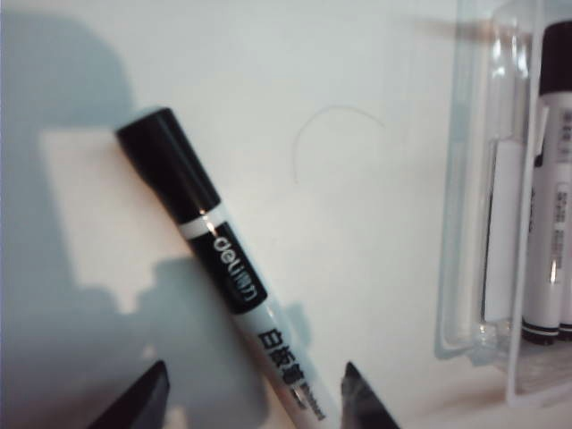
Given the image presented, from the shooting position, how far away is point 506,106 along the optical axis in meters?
0.180

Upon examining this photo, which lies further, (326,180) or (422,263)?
(422,263)

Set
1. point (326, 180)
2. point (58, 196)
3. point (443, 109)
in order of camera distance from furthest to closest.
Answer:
1. point (443, 109)
2. point (326, 180)
3. point (58, 196)

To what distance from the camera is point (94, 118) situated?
116 mm

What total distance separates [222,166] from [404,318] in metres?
0.098

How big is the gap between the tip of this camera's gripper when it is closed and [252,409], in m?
0.058

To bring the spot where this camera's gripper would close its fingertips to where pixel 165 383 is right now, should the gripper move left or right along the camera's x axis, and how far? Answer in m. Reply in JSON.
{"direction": "left", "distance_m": 0.021}

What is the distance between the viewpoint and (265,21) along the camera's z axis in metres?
0.135

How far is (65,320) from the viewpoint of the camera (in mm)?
117

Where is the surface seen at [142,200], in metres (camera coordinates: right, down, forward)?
(-0.046, -0.005, 0.123)

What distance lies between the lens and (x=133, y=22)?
0.390 ft

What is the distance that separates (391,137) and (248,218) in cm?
6.7

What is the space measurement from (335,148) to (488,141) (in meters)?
0.077

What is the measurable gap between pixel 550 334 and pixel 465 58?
5.06 inches

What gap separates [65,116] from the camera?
0.113 meters

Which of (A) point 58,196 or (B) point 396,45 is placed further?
(B) point 396,45

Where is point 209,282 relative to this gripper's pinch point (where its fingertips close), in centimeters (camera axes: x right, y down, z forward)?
(-1.8, -1.6, 3.9)

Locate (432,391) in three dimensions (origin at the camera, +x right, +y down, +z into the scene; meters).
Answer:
(0.061, 0.077, 0.179)

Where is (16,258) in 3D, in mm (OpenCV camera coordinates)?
(-75, 12, 111)

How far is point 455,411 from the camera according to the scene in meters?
0.187

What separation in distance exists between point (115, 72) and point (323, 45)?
0.071 m

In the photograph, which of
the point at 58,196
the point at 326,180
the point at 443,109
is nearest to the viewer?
the point at 58,196

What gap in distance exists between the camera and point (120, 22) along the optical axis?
0.117 m

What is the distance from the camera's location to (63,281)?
0.116 m

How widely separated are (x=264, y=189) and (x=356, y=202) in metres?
0.038

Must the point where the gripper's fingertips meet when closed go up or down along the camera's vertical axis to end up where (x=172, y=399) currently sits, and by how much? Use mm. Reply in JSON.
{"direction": "down", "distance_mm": 21}
